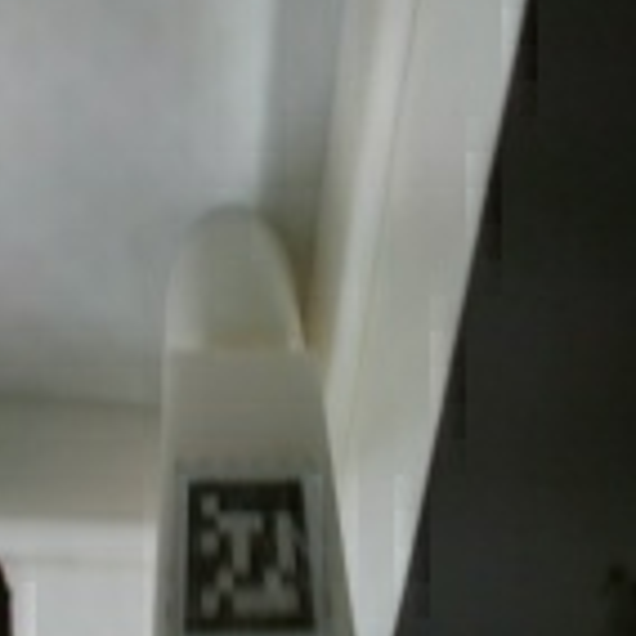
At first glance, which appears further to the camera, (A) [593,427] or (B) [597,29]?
(A) [593,427]

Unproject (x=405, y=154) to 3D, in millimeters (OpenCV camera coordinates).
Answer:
(17, -18, 141)

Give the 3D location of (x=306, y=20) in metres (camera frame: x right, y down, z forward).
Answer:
(-0.002, -0.037, 0.155)

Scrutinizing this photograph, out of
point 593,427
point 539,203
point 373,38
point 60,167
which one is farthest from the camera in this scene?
point 593,427

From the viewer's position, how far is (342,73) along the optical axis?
15.5cm

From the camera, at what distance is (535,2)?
16.6 cm

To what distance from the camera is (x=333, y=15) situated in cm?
15.5

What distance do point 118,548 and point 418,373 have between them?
71mm

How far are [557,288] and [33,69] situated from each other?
13.6 centimetres

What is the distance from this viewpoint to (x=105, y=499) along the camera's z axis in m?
0.161

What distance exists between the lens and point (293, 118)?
6.35 inches

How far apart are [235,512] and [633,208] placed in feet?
0.406

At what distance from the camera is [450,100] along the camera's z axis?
139 mm

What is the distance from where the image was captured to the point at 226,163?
0.532ft

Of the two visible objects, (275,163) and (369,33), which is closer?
(369,33)

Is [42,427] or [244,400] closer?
[244,400]

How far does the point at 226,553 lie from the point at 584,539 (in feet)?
0.488

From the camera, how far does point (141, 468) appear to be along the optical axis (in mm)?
168

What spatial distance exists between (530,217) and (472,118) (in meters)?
0.051

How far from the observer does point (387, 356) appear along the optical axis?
156 millimetres

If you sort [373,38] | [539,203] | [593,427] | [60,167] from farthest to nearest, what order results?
[593,427] > [539,203] > [60,167] > [373,38]

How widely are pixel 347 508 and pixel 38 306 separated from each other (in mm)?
78

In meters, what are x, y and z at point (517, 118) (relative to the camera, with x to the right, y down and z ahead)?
(0.048, -0.027, 0.175)
